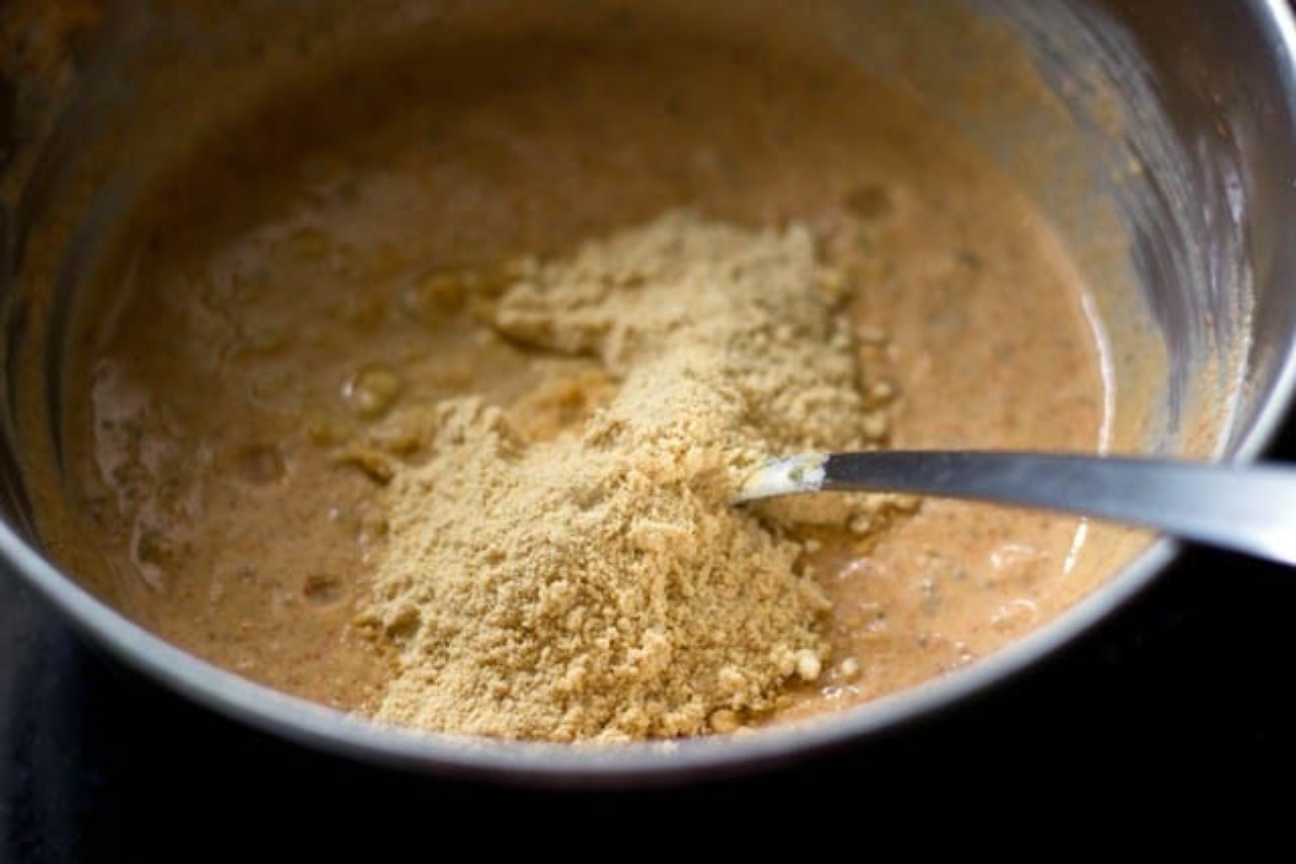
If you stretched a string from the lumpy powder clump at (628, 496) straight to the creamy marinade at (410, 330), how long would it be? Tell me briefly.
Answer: I get 6.2cm.
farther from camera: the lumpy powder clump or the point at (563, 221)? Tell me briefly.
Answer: The point at (563, 221) is the farther one.
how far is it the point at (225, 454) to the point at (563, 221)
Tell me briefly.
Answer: approx 6.9cm
